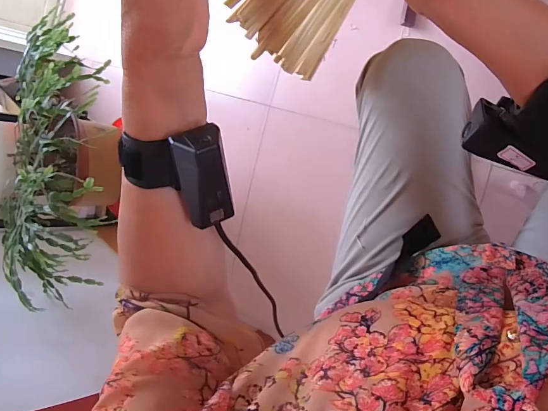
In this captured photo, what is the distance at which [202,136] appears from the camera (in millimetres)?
231

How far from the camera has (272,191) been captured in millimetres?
1115

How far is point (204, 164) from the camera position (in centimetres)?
23.1

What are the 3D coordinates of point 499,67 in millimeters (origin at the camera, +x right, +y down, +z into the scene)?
(108, -64, 156)

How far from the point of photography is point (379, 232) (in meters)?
0.416

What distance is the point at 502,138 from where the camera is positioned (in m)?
0.200

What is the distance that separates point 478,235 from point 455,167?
0.095 metres

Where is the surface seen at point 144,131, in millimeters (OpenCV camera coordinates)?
(-88, -46, 249)

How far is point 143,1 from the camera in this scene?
0.638 feet

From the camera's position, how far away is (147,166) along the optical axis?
25.7cm

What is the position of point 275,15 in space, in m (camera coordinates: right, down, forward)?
(-0.002, -0.179, 0.338)

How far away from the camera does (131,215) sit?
286mm

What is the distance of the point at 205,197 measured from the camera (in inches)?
9.79
